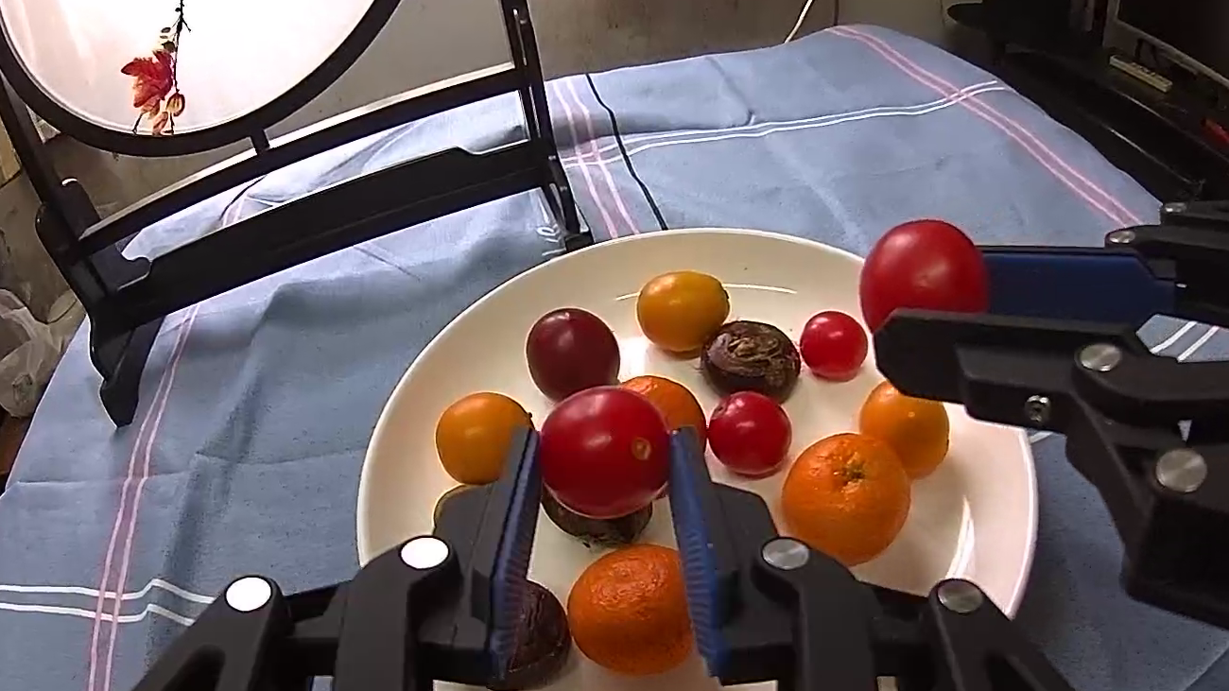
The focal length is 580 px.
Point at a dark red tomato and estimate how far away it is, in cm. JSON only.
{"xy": [602, 437], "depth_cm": 11.5}
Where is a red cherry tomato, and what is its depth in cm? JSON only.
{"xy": [834, 342], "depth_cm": 23.5}
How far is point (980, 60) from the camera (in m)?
0.97
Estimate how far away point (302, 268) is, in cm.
37.6
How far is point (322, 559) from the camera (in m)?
0.21
